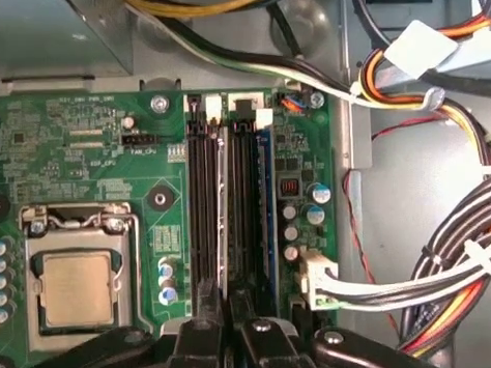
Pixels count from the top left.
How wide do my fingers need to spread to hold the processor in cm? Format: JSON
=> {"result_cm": 3.2}
